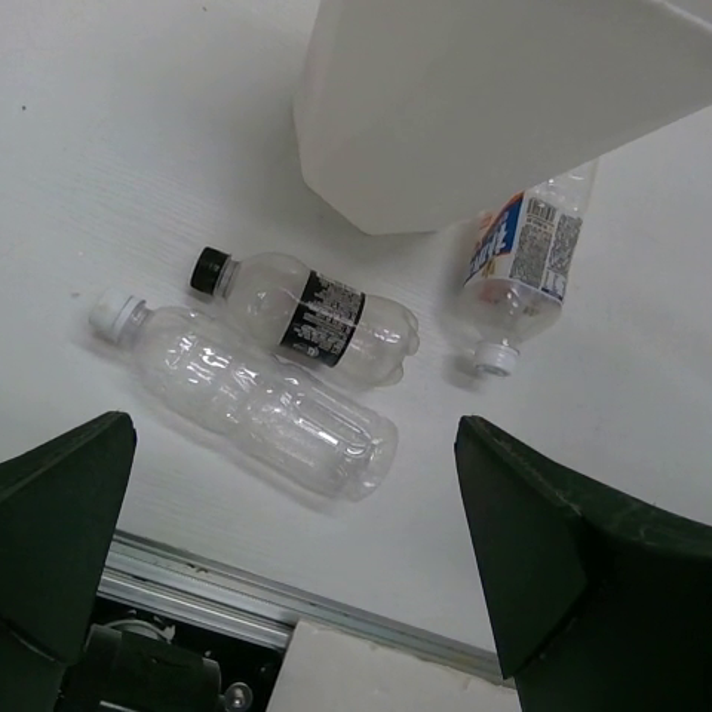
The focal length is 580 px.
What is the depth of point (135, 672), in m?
0.260
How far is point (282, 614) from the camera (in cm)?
40.6
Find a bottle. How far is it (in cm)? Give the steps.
Position in the image: (282, 303)
Edges: (196, 266), (405, 357)
Span in pixels = √((405 - 196)² + (357 - 266)²) = 228 px
Real span ≈ 15.0 cm
Distance = focal length × real span / span in pixels = 580 × 15.0 / 228 = 38.2 cm
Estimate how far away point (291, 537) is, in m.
0.412
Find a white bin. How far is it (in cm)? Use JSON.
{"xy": [436, 107], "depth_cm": 26.3}
